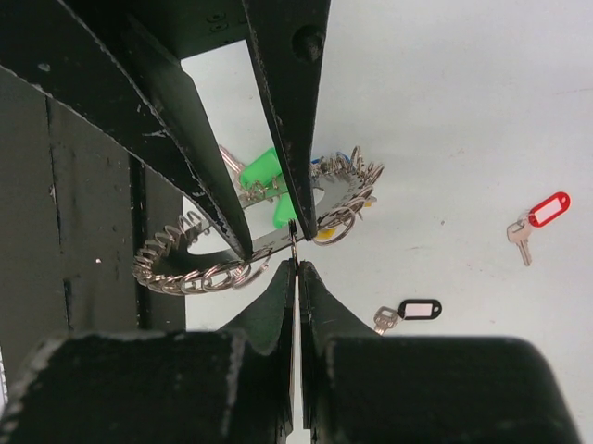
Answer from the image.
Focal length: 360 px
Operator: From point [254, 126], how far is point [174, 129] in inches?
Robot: About 8.8 inches
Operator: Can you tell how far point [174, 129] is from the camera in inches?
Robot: About 3.9 inches
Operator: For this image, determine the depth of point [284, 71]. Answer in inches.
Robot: About 3.5 inches
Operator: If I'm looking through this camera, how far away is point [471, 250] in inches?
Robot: About 14.6 inches
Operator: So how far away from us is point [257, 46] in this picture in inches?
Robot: About 3.2 inches
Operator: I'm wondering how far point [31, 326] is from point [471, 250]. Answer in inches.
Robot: About 16.8 inches
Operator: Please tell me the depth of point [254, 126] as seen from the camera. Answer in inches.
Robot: About 12.4 inches
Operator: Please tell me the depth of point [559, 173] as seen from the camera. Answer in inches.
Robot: About 14.4 inches
